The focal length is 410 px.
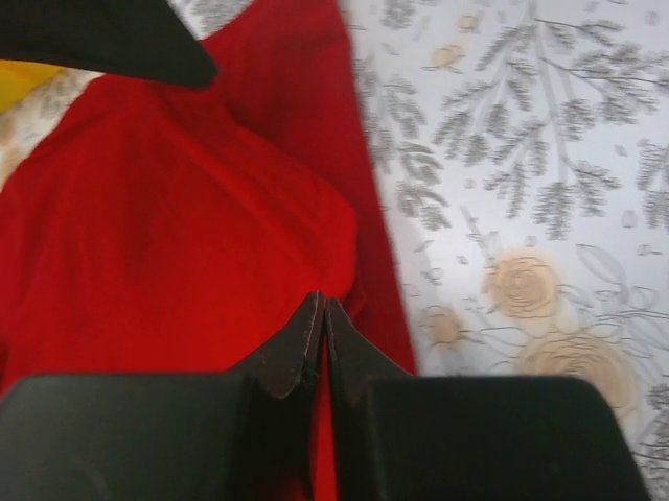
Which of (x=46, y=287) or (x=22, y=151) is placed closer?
(x=46, y=287)

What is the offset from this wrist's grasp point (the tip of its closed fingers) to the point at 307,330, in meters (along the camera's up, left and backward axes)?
(-0.002, 0.003, 0.044)

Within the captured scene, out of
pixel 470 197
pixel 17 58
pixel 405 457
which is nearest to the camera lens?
pixel 405 457

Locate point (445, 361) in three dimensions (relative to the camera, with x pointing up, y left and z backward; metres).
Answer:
(-0.048, -0.054, -0.183)

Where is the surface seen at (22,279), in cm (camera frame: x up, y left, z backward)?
(-1.9, 23.6, -31.5)

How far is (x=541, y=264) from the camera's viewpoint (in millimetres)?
173

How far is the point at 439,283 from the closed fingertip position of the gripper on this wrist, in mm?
67

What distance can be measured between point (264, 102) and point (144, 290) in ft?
0.46

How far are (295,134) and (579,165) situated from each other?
5.59 inches

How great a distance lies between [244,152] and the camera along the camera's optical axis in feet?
0.79

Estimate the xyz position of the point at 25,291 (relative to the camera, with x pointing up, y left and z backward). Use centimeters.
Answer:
(-2.9, 23.1, -31.1)

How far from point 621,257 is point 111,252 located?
0.950 ft

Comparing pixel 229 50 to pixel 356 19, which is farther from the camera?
pixel 229 50

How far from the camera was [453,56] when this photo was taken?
203mm

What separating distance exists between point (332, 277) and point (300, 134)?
8.5 centimetres

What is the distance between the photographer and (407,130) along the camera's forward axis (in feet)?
0.68

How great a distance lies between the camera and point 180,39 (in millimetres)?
164

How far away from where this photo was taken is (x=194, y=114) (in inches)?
10.23

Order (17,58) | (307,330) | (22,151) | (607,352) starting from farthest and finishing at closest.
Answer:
(22,151), (607,352), (17,58), (307,330)

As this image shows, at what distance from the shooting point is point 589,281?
0.543 ft

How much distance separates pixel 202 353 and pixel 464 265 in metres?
0.15

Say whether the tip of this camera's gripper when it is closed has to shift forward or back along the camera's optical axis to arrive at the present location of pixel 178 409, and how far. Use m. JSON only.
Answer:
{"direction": "back", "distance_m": 0.118}

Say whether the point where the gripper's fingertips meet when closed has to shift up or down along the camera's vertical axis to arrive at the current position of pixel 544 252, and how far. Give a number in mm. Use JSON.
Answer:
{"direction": "up", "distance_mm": 19}

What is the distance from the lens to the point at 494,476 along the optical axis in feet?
0.09

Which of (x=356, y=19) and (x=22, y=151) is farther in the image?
(x=22, y=151)

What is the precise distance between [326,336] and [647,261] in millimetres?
137

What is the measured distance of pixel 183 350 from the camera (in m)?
0.24
